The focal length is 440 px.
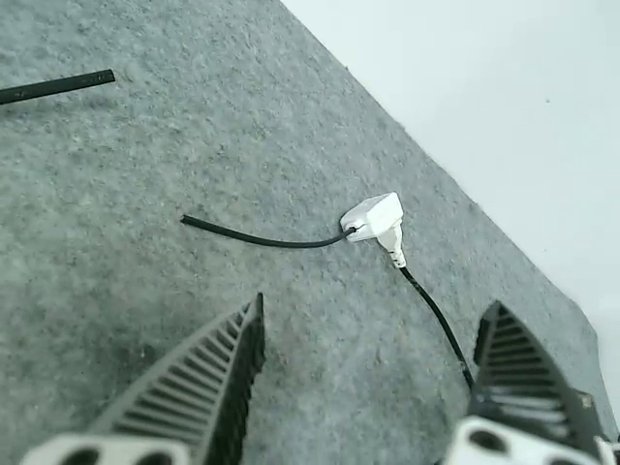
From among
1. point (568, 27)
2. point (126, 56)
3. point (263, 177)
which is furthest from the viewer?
point (568, 27)

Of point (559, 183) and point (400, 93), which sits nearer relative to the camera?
point (400, 93)

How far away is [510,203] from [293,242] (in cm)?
38.3

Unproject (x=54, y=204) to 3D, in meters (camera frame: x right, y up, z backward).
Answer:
(-0.103, 0.012, -0.179)

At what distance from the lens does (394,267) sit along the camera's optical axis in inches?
13.78

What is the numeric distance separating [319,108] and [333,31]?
0.324 feet

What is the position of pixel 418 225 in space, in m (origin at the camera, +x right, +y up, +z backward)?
(0.105, 0.008, -0.415)

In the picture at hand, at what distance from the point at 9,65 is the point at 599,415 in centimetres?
69.2

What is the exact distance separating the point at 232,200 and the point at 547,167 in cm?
40.8

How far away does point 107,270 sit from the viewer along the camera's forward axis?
18.3 centimetres

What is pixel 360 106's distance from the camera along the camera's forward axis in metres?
0.430

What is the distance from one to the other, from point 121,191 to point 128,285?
0.150 feet

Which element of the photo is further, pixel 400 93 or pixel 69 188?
pixel 400 93

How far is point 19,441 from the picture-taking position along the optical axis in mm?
140

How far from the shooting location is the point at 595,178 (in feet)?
1.656

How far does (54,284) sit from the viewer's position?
16.7 centimetres

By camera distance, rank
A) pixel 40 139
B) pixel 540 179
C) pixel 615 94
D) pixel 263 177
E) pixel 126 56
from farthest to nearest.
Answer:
pixel 540 179 → pixel 615 94 → pixel 263 177 → pixel 126 56 → pixel 40 139

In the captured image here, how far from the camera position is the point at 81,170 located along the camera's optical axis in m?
0.193

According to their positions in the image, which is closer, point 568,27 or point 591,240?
point 568,27

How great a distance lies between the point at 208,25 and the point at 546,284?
0.569m

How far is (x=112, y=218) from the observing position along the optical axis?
19.4 centimetres

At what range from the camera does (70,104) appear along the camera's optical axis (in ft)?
0.665

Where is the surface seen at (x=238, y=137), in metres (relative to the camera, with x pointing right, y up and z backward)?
(-0.044, 0.062, -0.280)
